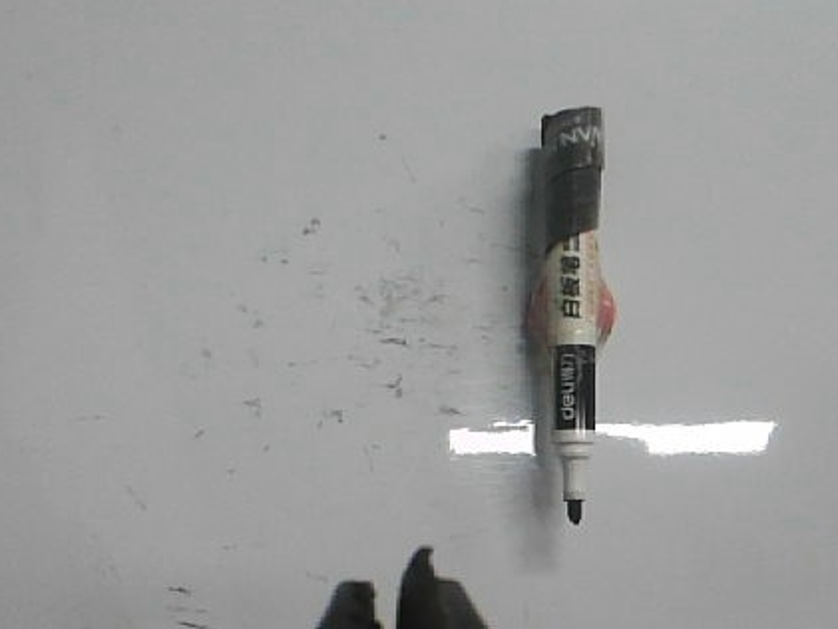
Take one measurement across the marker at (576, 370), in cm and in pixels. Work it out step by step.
True size ≈ 13.8 cm
Endpoints: (576, 108), (576, 522)
Size in the image = 522 - 108 = 414 px
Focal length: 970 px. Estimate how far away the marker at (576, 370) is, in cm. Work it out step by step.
Distance = focal length * true size / size in the image = 970 * 13.8 / 414 = 32.3 cm
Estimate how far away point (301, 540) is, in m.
0.339
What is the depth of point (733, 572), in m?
0.342
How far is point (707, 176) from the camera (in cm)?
35.4
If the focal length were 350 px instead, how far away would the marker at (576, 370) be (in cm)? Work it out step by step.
Distance = focal length * true size / size in the image = 350 * 13.8 / 414 = 11.7 cm
